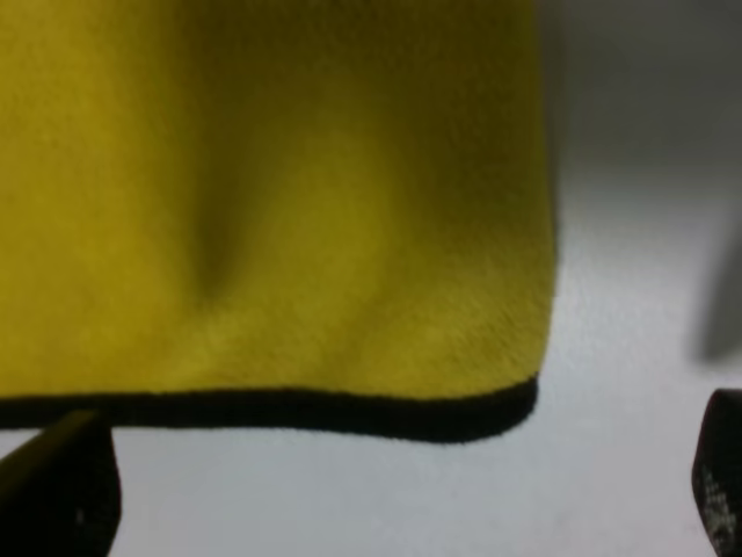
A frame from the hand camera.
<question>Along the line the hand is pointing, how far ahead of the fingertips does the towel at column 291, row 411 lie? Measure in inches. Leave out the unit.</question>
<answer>1.9</answer>
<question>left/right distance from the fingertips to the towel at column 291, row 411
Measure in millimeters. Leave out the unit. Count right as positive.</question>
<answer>-25</answer>
